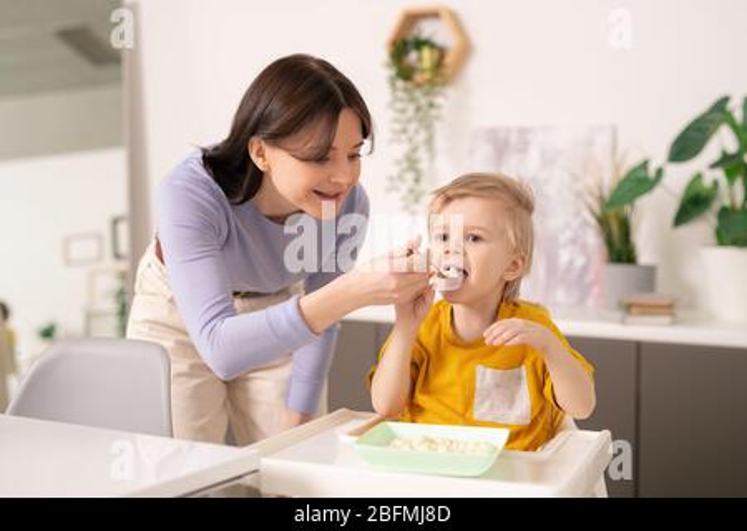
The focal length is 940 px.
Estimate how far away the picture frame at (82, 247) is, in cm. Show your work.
Edges: (62, 248), (103, 248)
Physical size: about 21.3 cm
Apparent size = 103 - 62 = 41 px
Distance = focal length * physical size / apparent size = 940 * 21.3 / 41 = 488.3 cm
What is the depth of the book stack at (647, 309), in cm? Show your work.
Edges: (620, 306), (675, 306)
Physical size: about 18.6 cm
Apparent size = 675 - 620 = 55 px
Distance = focal length * physical size / apparent size = 940 * 18.6 / 55 = 317.9 cm
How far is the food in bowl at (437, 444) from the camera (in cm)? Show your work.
Edges: (391, 441), (497, 448)
Physical size: about 15.8 cm
Apparent size = sqrt((497 - 391)^2 + (448 - 441)^2) = 106 px
Distance = focal length * physical size / apparent size = 940 * 15.8 / 106 = 140.1 cm
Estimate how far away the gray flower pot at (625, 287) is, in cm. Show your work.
Edges: (601, 286), (656, 286)
Physical size: about 19.3 cm
Apparent size = 656 - 601 = 55 px
Distance = focal length * physical size / apparent size = 940 * 19.3 / 55 = 329.9 cm
